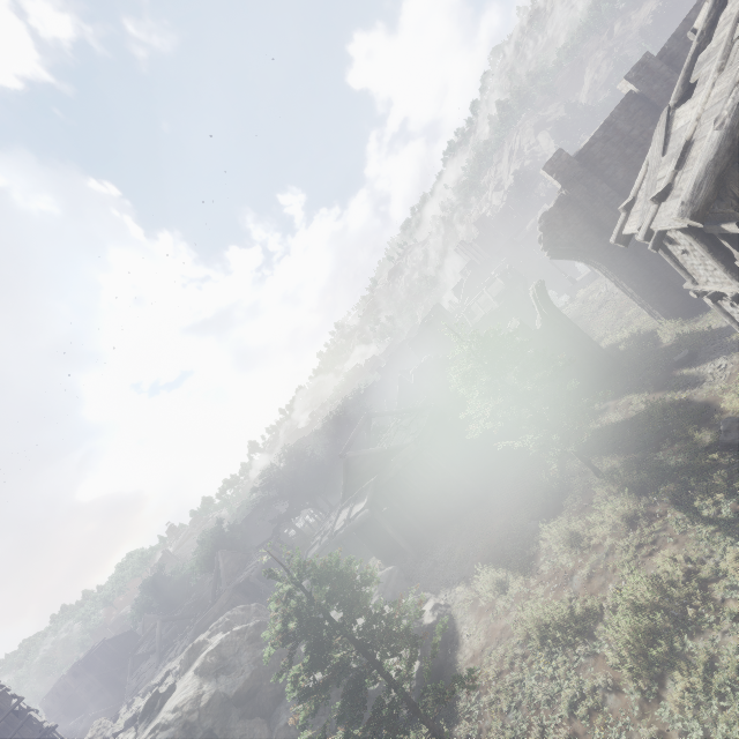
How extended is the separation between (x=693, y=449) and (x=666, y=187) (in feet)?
30.7

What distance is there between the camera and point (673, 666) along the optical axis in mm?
8469

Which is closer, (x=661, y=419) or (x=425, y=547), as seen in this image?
(x=661, y=419)

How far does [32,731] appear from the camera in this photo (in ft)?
58.4

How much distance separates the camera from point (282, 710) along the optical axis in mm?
13961

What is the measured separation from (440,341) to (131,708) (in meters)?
39.7

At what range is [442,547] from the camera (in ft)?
71.2

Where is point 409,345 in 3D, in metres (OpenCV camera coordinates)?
(4.91, -2.92, 45.56)

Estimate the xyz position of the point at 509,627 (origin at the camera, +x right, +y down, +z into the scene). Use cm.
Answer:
(499, 918, 1314)

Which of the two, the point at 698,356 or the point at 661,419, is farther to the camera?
the point at 698,356

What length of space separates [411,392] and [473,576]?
22715 mm

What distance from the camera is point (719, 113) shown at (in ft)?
22.4

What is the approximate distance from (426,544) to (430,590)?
461cm

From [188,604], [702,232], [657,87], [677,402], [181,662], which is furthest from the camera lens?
[188,604]

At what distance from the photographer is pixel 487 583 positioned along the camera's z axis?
1595 centimetres

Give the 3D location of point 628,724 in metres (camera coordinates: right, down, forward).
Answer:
(5.81, 7.96, 8.28)

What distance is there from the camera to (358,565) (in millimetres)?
11719

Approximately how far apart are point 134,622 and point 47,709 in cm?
1514

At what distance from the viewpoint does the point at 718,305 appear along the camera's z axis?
11.3 m

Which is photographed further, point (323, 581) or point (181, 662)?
point (181, 662)

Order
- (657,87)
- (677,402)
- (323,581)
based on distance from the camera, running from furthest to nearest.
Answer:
1. (657,87)
2. (677,402)
3. (323,581)

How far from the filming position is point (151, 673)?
34844mm

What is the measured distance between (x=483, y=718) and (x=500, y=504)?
10.6m
